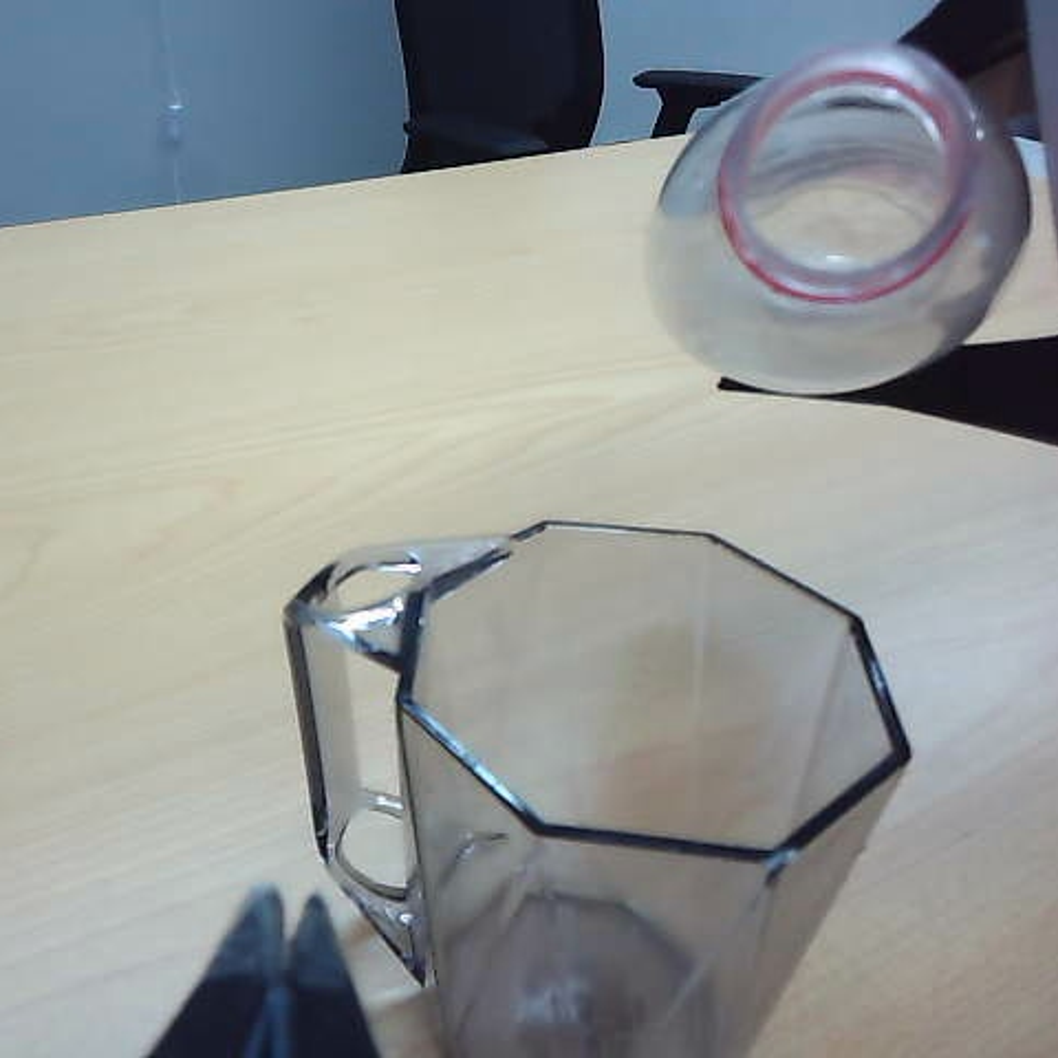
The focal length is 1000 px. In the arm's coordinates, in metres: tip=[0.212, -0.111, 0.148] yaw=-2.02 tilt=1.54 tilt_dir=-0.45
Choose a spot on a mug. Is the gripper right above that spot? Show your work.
Mug: pixel (635, 750)
Going straight down, the gripper lands: below the image
Error right in the image ≈ 0.061 m
Error up in the image ≈ 0.102 m
Image right, in the arm's axes = (cos(yaw), sin(yaw)) = (cos(-2.02), sin(-2.02)) = (-0.434, -0.901)
Image up, in the arm's axes = (-sin(yaw), cos(yaw)) = (0.901, -0.434)
Move = error right × image right + error up × image up = 0.061 × (-0.434, -0.901) + 0.102 × (0.901, -0.434) = (0.065, -0.099) m
New position = tip + move = (0.212, -0.111) + (0.065, -0.099) = (0.277, -0.210) m
Distance to move = √(0.065² + (-0.099)²) = 0.118 m
Lined up (within 0.02 m)? 0.118 ≥ 0.02, so no
